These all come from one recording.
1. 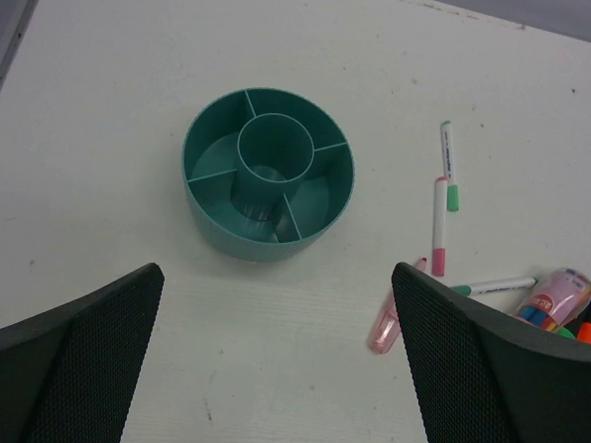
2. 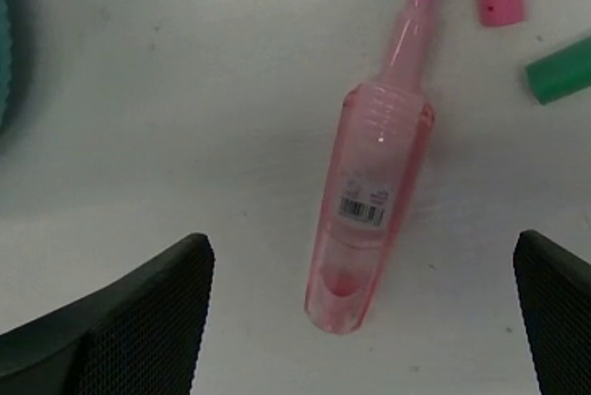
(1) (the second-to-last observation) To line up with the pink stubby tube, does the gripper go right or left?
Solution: Right.
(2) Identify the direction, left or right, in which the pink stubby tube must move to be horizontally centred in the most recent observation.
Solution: Left.
